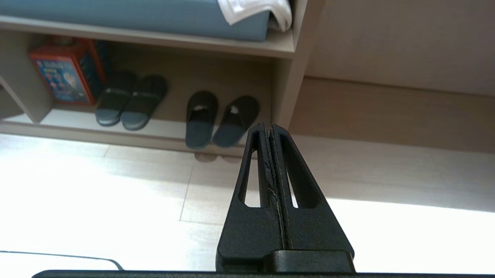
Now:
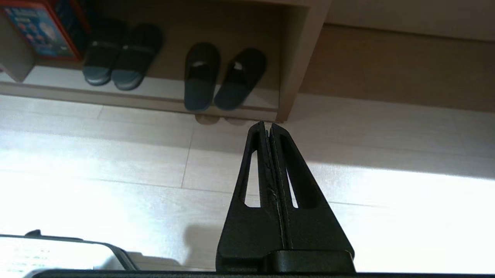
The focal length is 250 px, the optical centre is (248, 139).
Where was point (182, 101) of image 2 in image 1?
[184, 140]
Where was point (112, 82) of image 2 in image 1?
[121, 122]
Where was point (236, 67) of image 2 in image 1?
[232, 111]
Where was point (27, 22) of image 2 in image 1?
[53, 72]
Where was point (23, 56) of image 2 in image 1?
[43, 101]
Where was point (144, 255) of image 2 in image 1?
out of view
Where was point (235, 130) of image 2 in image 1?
[231, 167]
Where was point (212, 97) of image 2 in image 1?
[210, 136]
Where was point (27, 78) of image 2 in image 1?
[44, 119]
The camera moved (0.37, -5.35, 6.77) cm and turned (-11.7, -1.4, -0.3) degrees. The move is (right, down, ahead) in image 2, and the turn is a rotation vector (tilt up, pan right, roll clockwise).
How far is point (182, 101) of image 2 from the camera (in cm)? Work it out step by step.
Same point in image 1: (184, 140)
Lens distortion: small
Without the rotation = (184, 140) rotated by (11.7, 1.4, 0.3) degrees = (189, 88)
Disparity in y = 88 - 101 = -13 px
Pixels from centre = 88 - 139 = -51 px
Depth = (focal length × move down - pixels from centre × move ahead) / disparity = (250 × (-5.35) - (-51) × 6.77) / (-13) = (-1337.5 - (-345.27)) / (-13) = -992.23 / (-13) = 76.3 cm
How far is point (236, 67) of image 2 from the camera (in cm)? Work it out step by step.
Same point in image 1: (232, 111)
Lens distortion: small
Without the rotation = (232, 111) rotated by (11.7, 1.4, 0.3) degrees = (238, 57)
Disparity in y = 57 - 67 = -10 px
Pixels from centre = 57 - 139 = -82 px
Depth = (focal length × move down - pixels from centre × move ahead) / disparity = (250 × (-5.35) - (-82) × 6.77) / (-10) = (-1337.5 - (-555.14)) / (-10) = -782.36 / (-10) = 78.2 cm
